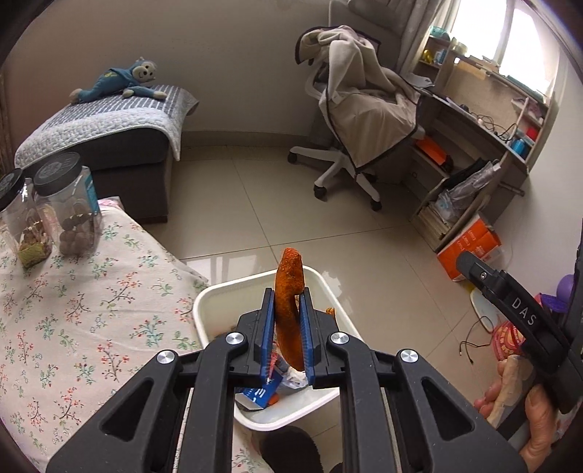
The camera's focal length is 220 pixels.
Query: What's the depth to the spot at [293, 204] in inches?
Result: 37.5 inches
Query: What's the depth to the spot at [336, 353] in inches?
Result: 2.9 inches
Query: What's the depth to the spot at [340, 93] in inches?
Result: 26.3 inches
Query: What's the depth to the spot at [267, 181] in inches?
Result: 39.9 inches
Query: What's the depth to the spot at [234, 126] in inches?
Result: 43.8 inches
